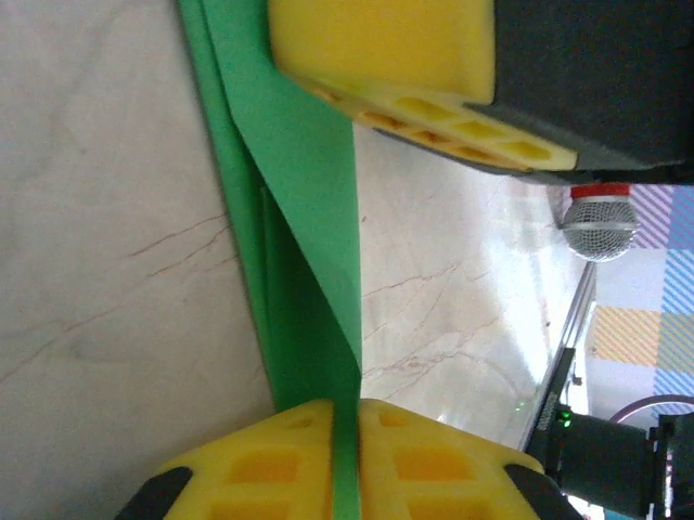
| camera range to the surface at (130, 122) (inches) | 2.5 |
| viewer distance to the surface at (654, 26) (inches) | 2.6 |
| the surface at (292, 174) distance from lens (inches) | 3.3 |
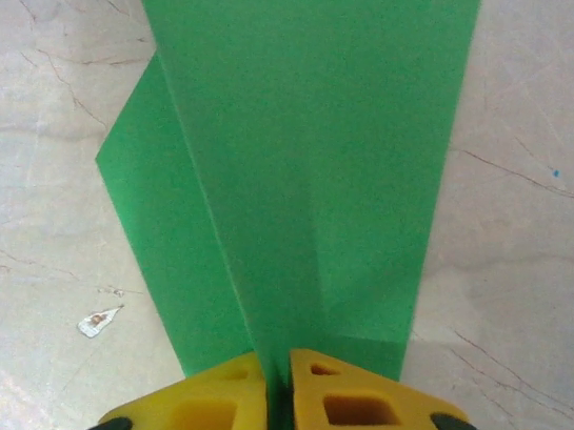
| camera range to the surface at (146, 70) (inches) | 5.0 |
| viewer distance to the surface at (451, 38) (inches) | 5.1 |
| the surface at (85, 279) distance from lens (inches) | 4.1 |
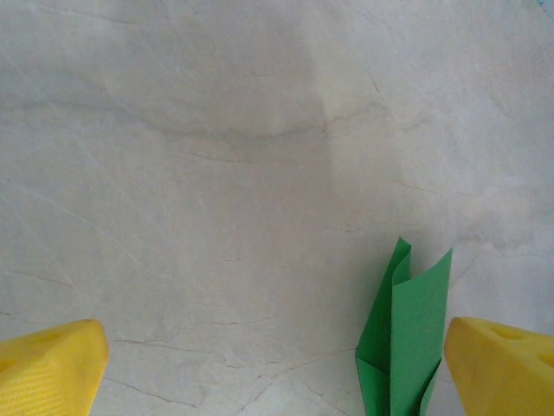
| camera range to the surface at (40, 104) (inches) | 5.8 |
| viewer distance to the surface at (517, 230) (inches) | 14.5 |
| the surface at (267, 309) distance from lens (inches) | 7.9 |
